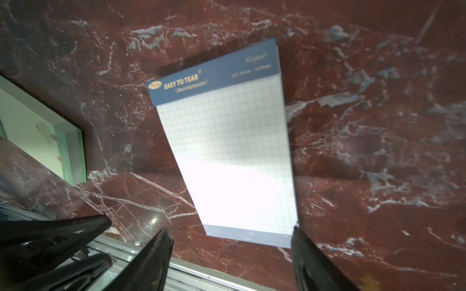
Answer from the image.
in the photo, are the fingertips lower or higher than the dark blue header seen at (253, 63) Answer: lower
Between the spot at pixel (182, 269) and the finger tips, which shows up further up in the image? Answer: the finger tips
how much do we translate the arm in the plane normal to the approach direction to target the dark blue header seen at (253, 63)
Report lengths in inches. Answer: right: 0.5 inches, up: 3.3 inches
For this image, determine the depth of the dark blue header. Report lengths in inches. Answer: 3.6 inches
